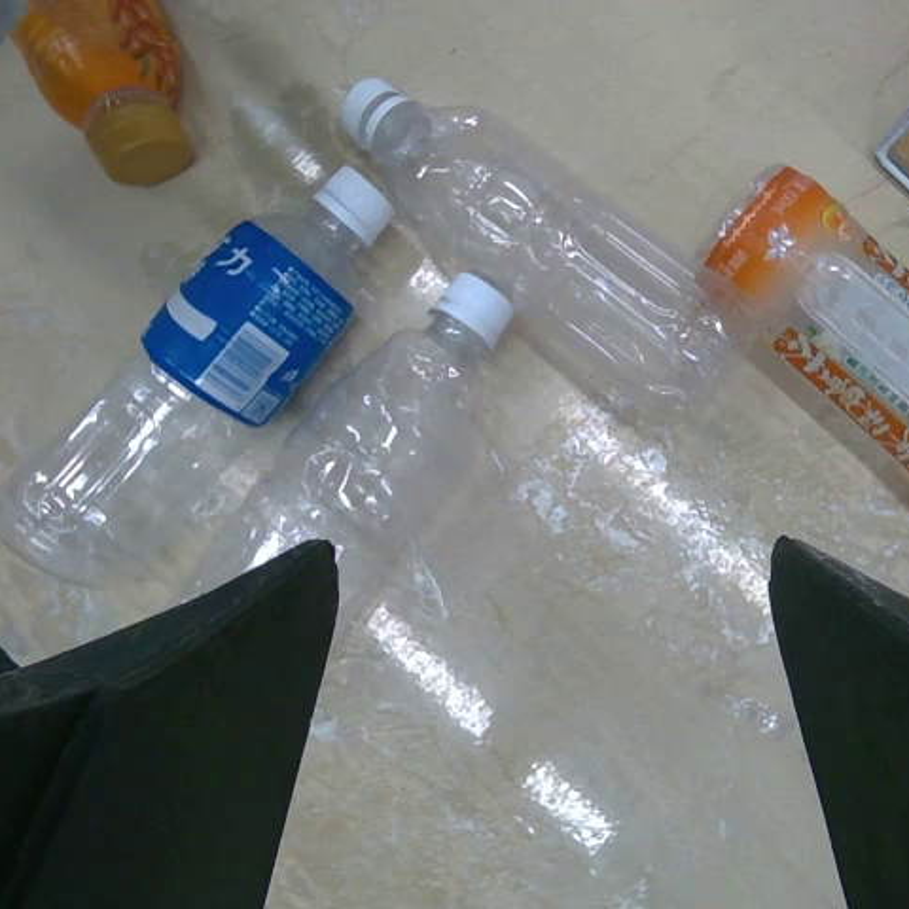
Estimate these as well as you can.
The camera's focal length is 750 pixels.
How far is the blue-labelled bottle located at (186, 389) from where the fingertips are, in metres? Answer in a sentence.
The blue-labelled bottle located at (186, 389) is located 0.22 metres from the end effector's fingertips.
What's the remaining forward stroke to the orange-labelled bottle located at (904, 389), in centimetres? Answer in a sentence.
Ignoring sideways offset, the orange-labelled bottle located at (904, 389) is ahead of the fingertips along the gripper's pointing direction by 13 centimetres.
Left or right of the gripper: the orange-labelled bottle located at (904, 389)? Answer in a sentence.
For alignment with the orange-labelled bottle located at (904, 389), the direction of travel is right.
